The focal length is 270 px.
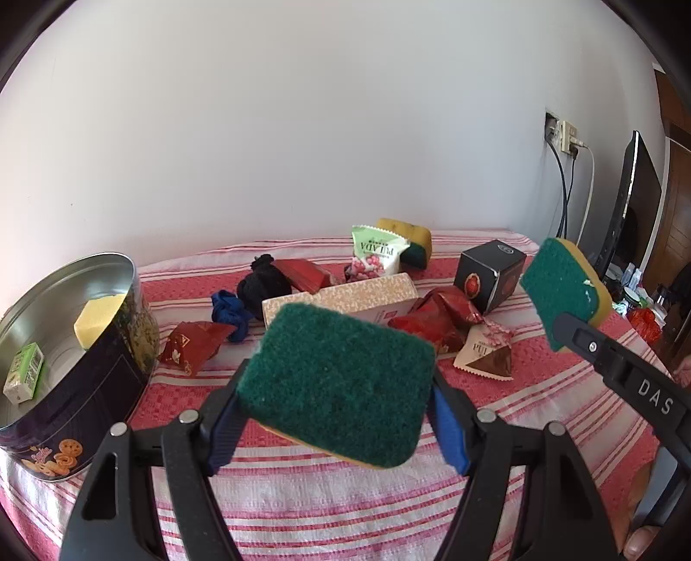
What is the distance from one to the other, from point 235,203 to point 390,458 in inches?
13.87

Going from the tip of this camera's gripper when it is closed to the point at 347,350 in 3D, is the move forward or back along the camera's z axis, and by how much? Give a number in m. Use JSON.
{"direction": "back", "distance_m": 0.033}

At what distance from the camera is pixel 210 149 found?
278mm

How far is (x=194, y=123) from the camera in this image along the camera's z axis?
0.249m

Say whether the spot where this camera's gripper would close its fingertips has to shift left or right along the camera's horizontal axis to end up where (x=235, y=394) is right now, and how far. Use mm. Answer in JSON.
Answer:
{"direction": "left", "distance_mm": 37}

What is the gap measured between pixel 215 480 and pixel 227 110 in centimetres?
37.8

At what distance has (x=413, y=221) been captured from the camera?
42.7cm

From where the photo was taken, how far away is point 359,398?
8.6 cm

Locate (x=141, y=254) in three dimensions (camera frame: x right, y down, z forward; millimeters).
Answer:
(-302, -63, 322)

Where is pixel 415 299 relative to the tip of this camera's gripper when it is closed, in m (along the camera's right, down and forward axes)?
(0.063, -0.031, 0.079)

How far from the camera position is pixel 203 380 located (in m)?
0.180

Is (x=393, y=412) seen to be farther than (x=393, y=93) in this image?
No

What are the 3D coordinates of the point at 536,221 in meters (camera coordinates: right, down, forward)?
(0.495, -0.184, 0.505)

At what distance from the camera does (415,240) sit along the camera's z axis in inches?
11.01

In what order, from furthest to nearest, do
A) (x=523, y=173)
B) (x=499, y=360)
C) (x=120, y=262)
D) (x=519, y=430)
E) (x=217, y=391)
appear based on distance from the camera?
(x=523, y=173) > (x=120, y=262) > (x=499, y=360) > (x=217, y=391) > (x=519, y=430)

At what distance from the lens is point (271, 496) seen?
114mm

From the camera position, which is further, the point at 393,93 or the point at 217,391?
the point at 393,93

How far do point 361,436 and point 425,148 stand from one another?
1.354ft

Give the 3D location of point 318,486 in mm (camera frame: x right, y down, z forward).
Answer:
(-11, 109, 122)

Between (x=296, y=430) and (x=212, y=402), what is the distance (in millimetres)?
31

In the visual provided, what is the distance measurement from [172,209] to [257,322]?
0.736ft

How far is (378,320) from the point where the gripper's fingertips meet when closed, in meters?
0.097

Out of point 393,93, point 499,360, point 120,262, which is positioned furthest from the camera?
point 393,93

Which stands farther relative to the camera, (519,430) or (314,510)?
(314,510)

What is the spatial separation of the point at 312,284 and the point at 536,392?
8.28 inches

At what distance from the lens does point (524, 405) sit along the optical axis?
156 mm

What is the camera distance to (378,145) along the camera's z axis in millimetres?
337
